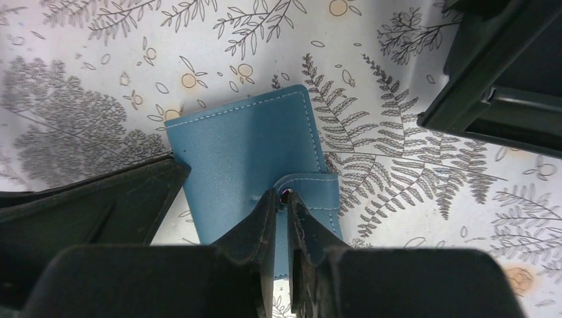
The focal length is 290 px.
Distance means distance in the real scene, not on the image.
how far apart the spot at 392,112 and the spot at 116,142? 164 mm.
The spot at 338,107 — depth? 150 mm.
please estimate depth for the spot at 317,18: 141 mm.
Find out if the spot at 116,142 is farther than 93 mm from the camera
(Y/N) Y.
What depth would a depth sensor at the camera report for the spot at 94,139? 182 mm.
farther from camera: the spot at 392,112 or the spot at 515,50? The spot at 392,112.
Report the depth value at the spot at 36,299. 31 mm.
